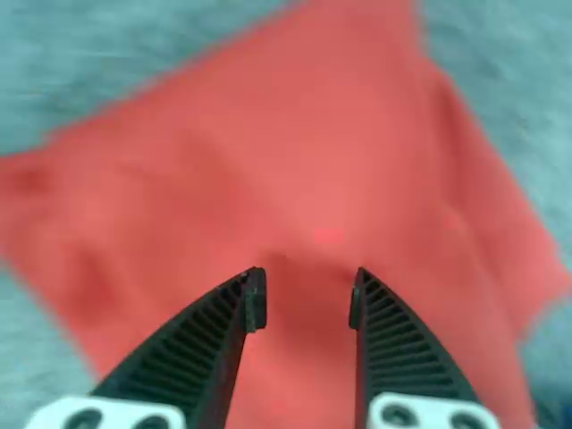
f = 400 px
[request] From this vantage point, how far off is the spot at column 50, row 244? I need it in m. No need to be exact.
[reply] 0.15
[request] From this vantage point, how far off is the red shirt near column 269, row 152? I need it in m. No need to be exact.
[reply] 0.16
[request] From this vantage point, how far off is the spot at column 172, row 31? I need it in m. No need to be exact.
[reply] 0.15
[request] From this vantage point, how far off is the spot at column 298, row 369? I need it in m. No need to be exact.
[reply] 0.17
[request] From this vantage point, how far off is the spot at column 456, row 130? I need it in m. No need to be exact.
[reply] 0.17
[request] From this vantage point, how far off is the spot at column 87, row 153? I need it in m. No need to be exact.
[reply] 0.15
